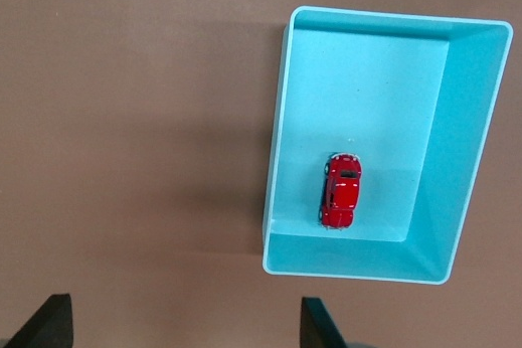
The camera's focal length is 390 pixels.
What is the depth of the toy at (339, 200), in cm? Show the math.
Real size: about 10.8 cm
Edge pixels: (336, 228), (345, 152)
Apparent size = sqrt((345 - 336)^2 + (228 - 152)^2) = 77 px
Distance from the camera = focal length * real size / apparent size = 390 * 10.8 / 77 = 54.7 cm
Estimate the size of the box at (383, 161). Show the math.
Real size: about 32.0 cm
Edge pixels: (371, 278), (399, 14)
Apparent size = sqrt((399 - 371)^2 + (278 - 14)^2) = 265 px
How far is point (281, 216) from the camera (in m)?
0.578
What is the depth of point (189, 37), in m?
0.516
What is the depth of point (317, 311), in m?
0.133
